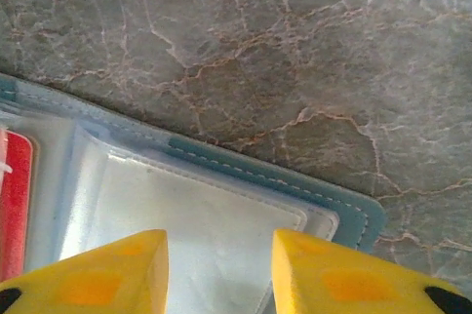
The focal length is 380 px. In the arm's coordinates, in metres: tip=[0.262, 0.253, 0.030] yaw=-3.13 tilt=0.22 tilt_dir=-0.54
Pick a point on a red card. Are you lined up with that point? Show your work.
Red card: at (18, 194)
Spot straight below the gripper: (227, 218)
Offset right in the picture ≈ -0.057 m
Offset up in the picture ≈ 0.006 m
Picture right, in the arm's axes = (cos(yaw), sin(yaw)) = (cos(-3.13), sin(-3.13)) = (-1.000, -0.012)
Picture up, in the arm's axes = (-sin(yaw), cos(yaw)) = (0.012, -1.000)
Move = offset right × picture right + offset up × picture up = -0.057 × (-1.000, -0.012) + 0.006 × (0.012, -1.000) = (0.057, -0.005) m
Goal = tip + move = (0.262, 0.253) + (0.057, -0.005) = (0.319, 0.248) m
Distance to move = √(0.057² + (-0.005)²) = 0.057 m
Lined up (within 0.02 m)? 0.057 ≥ 0.02, so no
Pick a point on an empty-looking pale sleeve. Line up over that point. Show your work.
Empty-looking pale sleeve: at (205, 214)
Spot straight below the gripper: (227, 218)
Offset right in the picture ≈ -0.006 m
Offset up in the picture ≈ 0.001 m
Picture right, in the arm's axes = (cos(yaw), sin(yaw)) = (cos(-3.13), sin(-3.13)) = (-1.000, -0.012)
Picture up, in the arm's axes = (-sin(yaw), cos(yaw)) = (0.012, -1.000)
Move = offset right × picture right + offset up × picture up = -0.006 × (-1.000, -0.012) + 0.001 × (0.012, -1.000) = (0.006, -0.001) m
Goal = tip + move = (0.262, 0.253) + (0.006, -0.001) = (0.268, 0.252) m
Distance to move = √(0.006² + (-0.001)²) = 0.006 m
Lined up before the move (within 0.02 m)? 0.006 < 0.02, so yes
